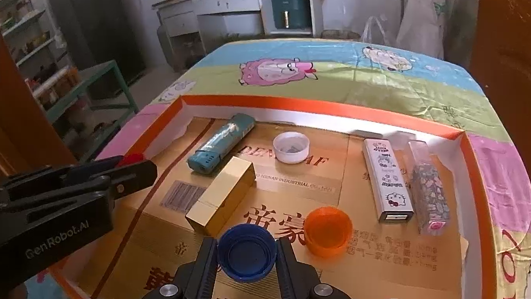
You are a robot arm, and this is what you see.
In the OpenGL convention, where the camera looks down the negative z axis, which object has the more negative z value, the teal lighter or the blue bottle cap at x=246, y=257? the teal lighter
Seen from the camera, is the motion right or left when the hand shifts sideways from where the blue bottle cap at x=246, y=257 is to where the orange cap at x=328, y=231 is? right
